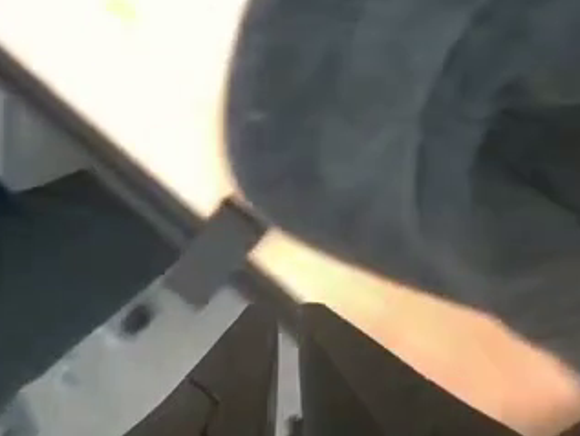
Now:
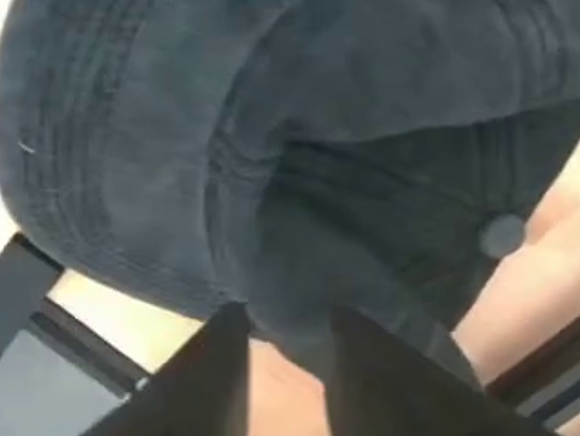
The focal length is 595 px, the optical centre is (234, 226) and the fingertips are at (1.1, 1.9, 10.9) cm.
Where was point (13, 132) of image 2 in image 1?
[245, 102]
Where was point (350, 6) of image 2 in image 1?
out of view
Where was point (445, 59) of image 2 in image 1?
out of view
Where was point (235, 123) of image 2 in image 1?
[452, 88]
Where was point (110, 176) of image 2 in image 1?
[327, 141]
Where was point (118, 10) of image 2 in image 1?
out of view
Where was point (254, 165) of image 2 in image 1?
[470, 124]
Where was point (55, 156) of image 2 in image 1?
[278, 124]
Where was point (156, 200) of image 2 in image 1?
[370, 161]
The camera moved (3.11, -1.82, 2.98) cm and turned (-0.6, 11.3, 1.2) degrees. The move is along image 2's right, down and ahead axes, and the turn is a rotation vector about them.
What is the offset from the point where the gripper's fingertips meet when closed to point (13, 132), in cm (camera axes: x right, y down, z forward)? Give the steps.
Match in image 1: (245, 102)
Lens distortion: small
Corrected for the turn = (245, 102) rotated by (0.6, -11.3, -1.2) degrees = (124, 94)
Parallax in x = 124 - 13 = 111 px
Pixels from centre = 124 - 234 = -110 px
Depth = (focal length * move right - pixels from centre * move ahead) / parallax = (595 * 3.11 - (-110) * 2.98) / 111 = (1850.45 - (-327.8)) / 111 = 2178.25 / 111 = 19.6 cm
Right of the camera = (x - centre x) * depth / focal length = (13 - 234) * 19.6 / 595 = -7.3 cm
Down from the camera = (y - centre y) * depth / focal length = (132 - 226) * 19.6 / 595 = -3.1 cm
Offset = (right, down, depth) - fingertips = (-7.3, -3.1, 19.6) - (1.1, 1.9, 10.9) = (-8.4, -5.0, 8.7) cm
Between the fingers? no
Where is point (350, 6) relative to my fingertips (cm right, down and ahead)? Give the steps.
Match in image 1: out of view, so can't triangulate
Depth: about 16.8 cm
Right of the camera = (x - centre x) * depth / focal length = (350 - 234) * 16.8 / 595 = 3.3 cm
Down from the camera = (y - centre y) * depth / focal length = (6 - 226) * 16.8 / 595 = -6.2 cm
Offset = (right, down, depth) - fingertips = (3.3, -6.2, 16.8) - (1.1, 1.9, 10.9) = (2.2, -8.1, 5.9) cm
Between the fingers? no
